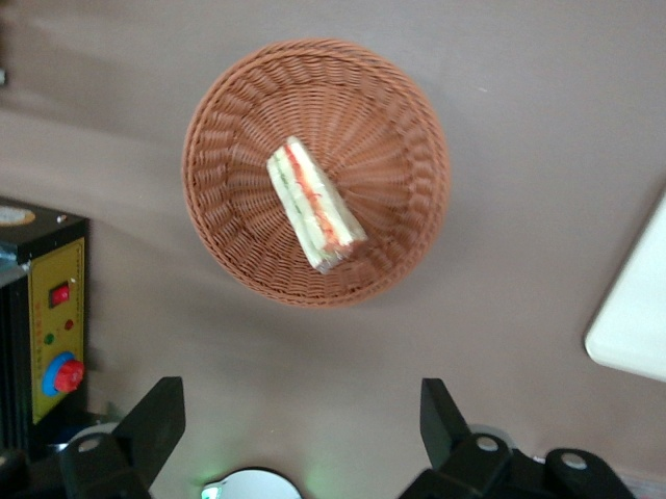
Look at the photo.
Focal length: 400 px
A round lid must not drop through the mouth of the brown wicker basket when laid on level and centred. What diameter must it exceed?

27.5 centimeters

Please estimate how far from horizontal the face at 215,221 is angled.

61°

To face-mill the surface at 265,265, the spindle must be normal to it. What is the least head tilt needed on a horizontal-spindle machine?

33°

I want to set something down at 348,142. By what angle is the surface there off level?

12°

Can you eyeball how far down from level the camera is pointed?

71°

